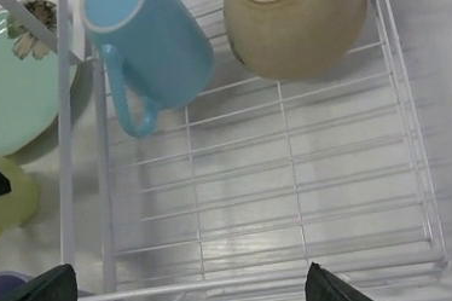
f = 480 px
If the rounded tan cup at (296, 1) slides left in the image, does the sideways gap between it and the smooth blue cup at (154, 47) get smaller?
yes
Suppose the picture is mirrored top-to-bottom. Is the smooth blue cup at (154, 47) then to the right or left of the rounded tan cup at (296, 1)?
left
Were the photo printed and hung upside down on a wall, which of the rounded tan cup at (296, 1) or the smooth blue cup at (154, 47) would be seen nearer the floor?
the rounded tan cup
